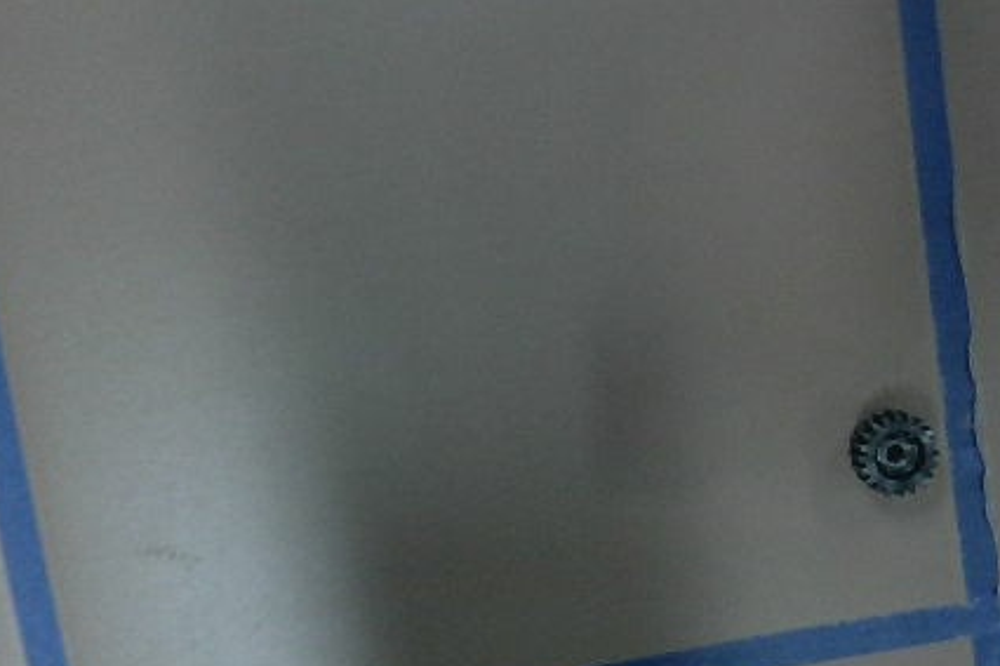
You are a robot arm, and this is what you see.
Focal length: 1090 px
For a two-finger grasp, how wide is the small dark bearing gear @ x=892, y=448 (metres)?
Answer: 0.023 metres
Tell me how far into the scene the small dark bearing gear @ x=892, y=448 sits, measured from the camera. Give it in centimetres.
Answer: 28.6 centimetres
